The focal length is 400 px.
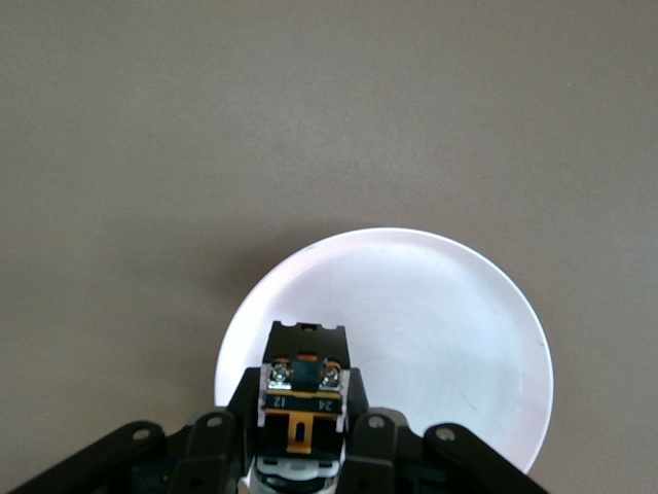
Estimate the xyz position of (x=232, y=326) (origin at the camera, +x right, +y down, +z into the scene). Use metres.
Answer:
(-0.054, 0.042, 0.216)

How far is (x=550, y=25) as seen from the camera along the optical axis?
0.710 ft

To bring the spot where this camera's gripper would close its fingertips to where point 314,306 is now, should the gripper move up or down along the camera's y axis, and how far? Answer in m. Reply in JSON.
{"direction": "up", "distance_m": 0.028}

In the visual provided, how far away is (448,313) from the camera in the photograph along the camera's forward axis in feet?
0.735

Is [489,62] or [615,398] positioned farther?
[615,398]

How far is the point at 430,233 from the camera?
211mm

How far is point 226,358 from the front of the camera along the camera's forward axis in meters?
0.218

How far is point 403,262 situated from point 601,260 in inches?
4.66

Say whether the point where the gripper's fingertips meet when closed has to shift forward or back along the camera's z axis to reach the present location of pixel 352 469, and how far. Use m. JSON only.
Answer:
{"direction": "back", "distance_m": 0.073}

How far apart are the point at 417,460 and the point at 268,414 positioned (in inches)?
1.84

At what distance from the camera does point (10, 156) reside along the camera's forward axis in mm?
223

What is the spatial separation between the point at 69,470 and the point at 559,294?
241 millimetres

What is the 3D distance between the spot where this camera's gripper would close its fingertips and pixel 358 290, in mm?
74

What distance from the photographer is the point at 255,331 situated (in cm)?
22.2

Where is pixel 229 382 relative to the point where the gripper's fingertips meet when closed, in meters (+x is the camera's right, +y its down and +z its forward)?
(-0.046, 0.015, 0.058)

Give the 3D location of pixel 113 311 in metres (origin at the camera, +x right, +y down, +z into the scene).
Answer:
(-0.128, 0.037, 0.232)

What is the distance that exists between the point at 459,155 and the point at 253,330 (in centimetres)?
15.1

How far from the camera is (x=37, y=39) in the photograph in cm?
21.7

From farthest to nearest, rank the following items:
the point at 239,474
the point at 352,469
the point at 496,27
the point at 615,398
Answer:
1. the point at 615,398
2. the point at 496,27
3. the point at 239,474
4. the point at 352,469

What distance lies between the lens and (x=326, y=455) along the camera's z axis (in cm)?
12.3

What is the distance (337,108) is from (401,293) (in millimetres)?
109

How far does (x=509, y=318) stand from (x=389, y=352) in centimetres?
6.9

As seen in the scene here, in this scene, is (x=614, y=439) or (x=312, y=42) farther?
(x=614, y=439)

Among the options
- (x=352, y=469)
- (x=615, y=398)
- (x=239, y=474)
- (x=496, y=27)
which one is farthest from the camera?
(x=615, y=398)

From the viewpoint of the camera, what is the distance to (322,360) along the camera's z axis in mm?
129

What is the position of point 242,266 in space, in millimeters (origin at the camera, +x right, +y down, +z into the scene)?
(-52, 10, 230)

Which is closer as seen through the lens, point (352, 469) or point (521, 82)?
point (352, 469)
